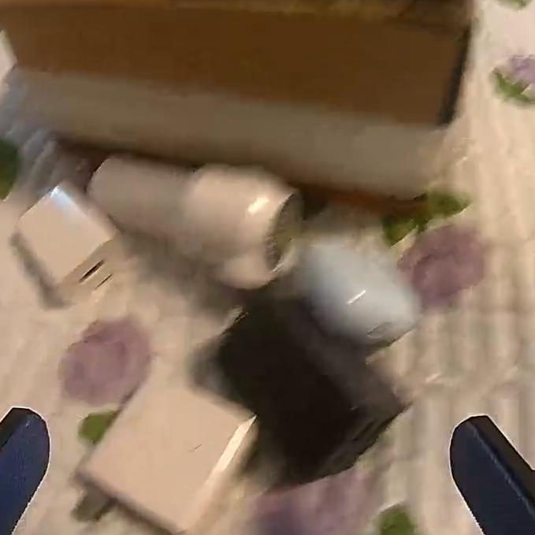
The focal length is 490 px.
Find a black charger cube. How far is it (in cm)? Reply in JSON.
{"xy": [320, 404], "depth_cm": 15.5}
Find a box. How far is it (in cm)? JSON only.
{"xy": [289, 31], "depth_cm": 15.5}
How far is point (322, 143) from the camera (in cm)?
19.7
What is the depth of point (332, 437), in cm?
15.1
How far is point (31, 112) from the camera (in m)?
0.289
